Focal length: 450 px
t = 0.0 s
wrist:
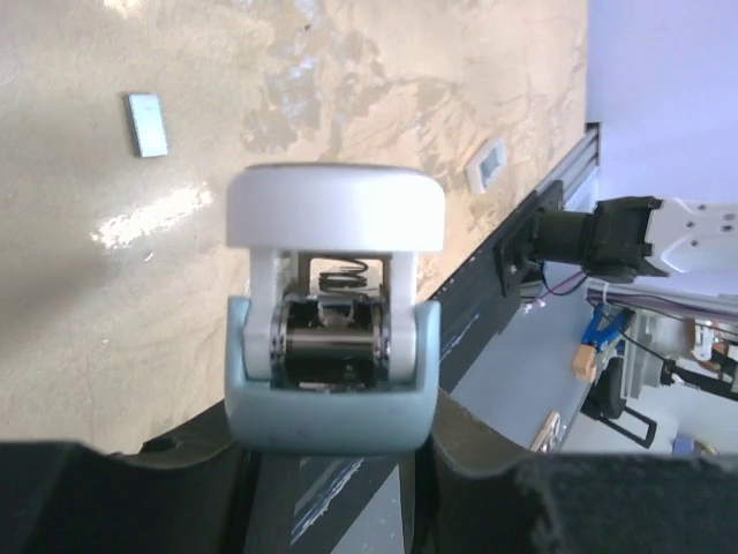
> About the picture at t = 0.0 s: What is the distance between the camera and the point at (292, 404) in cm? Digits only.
6.9
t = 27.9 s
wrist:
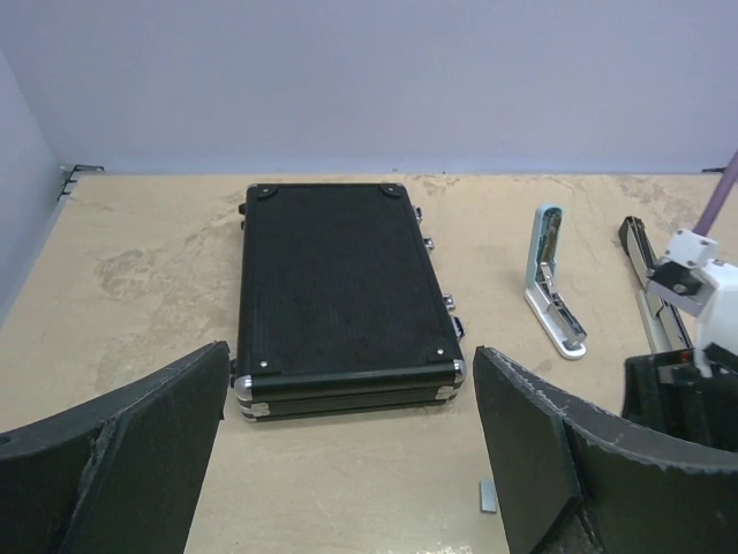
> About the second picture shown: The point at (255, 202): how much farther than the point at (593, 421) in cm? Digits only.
45.1
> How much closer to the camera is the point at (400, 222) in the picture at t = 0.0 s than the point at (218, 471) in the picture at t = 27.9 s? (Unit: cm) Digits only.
31.1
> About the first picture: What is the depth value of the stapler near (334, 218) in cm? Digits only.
6.5
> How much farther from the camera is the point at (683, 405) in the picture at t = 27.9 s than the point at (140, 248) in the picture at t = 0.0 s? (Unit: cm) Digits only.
4.7
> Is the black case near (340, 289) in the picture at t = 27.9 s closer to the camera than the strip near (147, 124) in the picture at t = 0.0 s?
no
